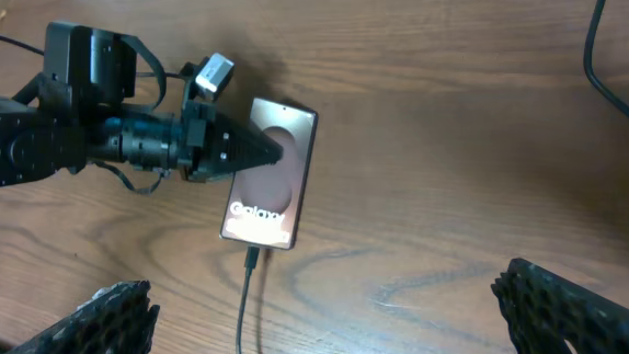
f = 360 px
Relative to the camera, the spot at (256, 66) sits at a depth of 48 cm.
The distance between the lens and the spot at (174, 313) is 41 cm.
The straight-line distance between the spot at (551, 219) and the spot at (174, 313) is 40 cm.
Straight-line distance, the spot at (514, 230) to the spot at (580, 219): 5 cm.
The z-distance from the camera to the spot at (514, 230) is 32 cm.
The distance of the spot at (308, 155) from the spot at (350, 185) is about 6 cm.
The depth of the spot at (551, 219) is 31 cm.
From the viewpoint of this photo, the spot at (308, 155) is 41 cm away.
